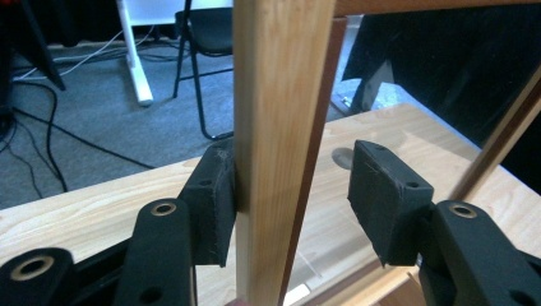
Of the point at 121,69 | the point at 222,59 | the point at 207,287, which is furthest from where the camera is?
the point at 222,59

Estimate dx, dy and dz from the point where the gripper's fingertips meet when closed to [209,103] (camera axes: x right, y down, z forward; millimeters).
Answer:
(-324, -264, 1324)

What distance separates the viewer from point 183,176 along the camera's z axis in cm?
36.8

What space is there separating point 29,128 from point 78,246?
1.23 meters

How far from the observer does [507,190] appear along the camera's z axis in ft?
1.42

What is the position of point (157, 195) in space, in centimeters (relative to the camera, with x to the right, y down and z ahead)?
(-14.0, 5.3, 34.3)

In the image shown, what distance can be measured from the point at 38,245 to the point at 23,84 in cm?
152.9

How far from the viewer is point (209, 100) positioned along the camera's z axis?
4.791ft

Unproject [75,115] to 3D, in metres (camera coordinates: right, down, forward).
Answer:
(-0.896, -0.175, 1.265)

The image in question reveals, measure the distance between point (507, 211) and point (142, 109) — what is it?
1395mm

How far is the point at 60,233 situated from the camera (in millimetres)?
293

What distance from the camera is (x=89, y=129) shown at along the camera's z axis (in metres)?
1.22

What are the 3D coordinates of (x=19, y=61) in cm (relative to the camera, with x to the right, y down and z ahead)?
(-136.0, -49.7, 149.2)

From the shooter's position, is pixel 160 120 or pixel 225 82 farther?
pixel 225 82

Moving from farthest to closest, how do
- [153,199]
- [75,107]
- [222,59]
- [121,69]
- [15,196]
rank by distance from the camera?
[222,59] → [121,69] → [75,107] → [15,196] → [153,199]

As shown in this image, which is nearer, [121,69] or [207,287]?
[207,287]

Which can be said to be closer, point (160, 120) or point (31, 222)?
point (31, 222)

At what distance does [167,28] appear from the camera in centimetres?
179.9

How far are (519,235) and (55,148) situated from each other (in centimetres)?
143.3

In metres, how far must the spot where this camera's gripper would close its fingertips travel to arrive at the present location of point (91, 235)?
0.28

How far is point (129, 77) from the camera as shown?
152.7 cm

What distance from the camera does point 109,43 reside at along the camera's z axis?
164.7 centimetres

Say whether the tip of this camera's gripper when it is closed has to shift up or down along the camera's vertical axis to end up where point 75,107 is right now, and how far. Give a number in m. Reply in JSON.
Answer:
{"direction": "up", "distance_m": 0.223}

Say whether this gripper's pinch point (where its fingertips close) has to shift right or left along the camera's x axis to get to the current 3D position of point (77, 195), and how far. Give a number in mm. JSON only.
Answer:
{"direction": "left", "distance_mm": 240}

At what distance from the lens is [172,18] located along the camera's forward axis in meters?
1.51

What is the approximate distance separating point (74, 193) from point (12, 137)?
1.16 meters

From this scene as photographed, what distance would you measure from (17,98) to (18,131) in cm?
24.8
